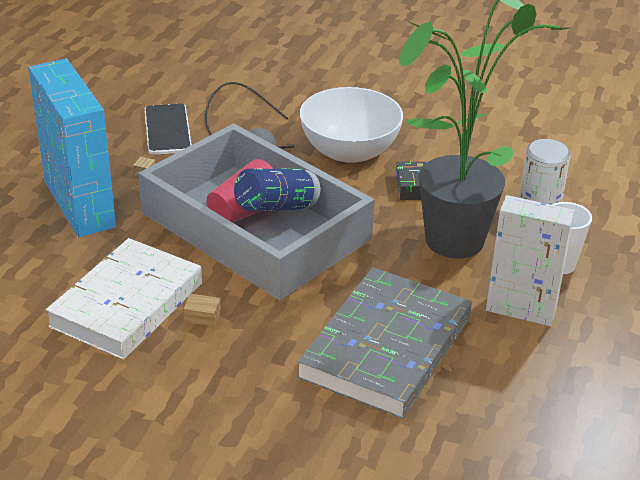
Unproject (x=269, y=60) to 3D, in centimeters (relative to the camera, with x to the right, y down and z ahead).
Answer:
(-9.5, -33.9, 222.8)

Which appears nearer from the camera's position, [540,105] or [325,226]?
[325,226]

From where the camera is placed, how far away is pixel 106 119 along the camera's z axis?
2.05m

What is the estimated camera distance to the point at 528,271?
1602 millimetres

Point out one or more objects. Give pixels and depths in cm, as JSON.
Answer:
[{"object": "can", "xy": [545, 171], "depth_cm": 176.5}, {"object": "block", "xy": [202, 309], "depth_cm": 162.0}]

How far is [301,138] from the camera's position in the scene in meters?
2.01

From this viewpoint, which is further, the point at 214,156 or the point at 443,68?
the point at 214,156

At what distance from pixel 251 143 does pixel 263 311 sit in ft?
1.11

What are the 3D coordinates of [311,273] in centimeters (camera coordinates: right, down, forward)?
(-1.2, 4.8, 170.7)

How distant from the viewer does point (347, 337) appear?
5.160 ft

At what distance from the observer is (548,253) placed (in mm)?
1573

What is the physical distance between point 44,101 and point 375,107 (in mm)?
573

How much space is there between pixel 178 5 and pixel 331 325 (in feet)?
3.44

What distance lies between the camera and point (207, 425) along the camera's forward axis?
1.48m

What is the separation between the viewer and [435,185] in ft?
5.61

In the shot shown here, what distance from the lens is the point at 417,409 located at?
1.51m

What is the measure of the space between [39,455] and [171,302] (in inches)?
11.84
